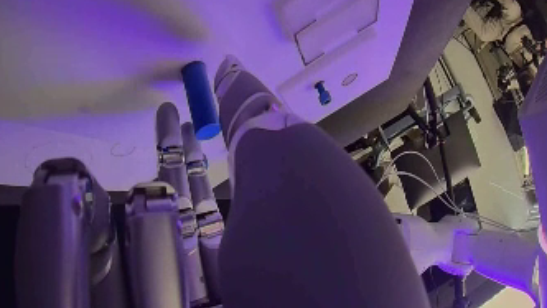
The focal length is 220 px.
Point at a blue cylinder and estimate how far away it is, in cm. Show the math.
Position in the image: (196, 78)
Edge pixels: (192, 63), (210, 137)
Apparent span = sqrt((210 - 192)^2 + (137 - 63)^2) = 76 px
Physical span: about 4.5 cm
Distance from the camera = focal length * physical span / apparent span = 220 * 4.5 / 76 = 13.0 cm
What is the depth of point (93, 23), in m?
0.089
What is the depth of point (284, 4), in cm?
13.6
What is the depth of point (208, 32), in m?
0.132
